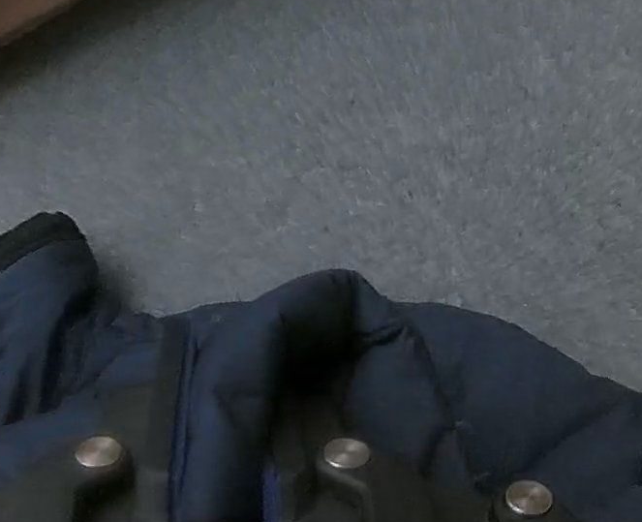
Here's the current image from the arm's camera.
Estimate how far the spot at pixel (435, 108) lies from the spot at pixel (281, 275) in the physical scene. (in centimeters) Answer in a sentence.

The spot at pixel (435, 108) lies at a distance from the spot at pixel (281, 275) of about 9.1 centimeters.

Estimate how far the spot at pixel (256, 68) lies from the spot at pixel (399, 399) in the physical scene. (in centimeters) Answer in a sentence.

The spot at pixel (256, 68) lies at a distance from the spot at pixel (399, 399) of about 20.3 centimeters.

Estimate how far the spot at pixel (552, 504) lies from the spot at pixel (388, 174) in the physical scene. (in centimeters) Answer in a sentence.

The spot at pixel (552, 504) lies at a distance from the spot at pixel (388, 174) of about 16.5 centimeters.

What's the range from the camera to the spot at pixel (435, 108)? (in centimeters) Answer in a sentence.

The spot at pixel (435, 108) is at a depth of 23.3 centimeters.

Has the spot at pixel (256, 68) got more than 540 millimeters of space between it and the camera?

No

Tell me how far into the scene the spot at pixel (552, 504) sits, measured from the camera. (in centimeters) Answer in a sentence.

From the lens, the spot at pixel (552, 504) is about 7.8 centimeters away.

